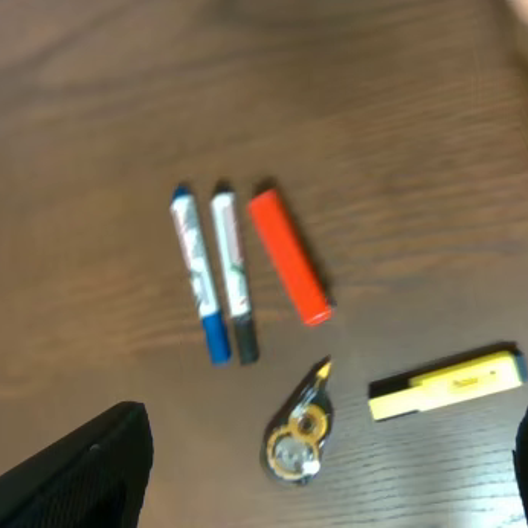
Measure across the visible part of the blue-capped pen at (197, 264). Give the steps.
Physical size ≈ 14.2 cm
Edges: (177, 186), (224, 362)
Apparent size = √((224 - 177)² + (362 - 186)²) = 182 px
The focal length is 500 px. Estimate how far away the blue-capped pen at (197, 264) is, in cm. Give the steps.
Depth = focal length × physical size / apparent size = 500 × 14.2 / 182 = 39.0 cm
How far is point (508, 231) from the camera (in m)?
0.367
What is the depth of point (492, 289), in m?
0.368
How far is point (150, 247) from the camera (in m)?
0.406
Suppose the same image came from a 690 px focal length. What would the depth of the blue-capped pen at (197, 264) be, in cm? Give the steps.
Depth = focal length × physical size / apparent size = 690 × 14.2 / 182 = 53.8 cm
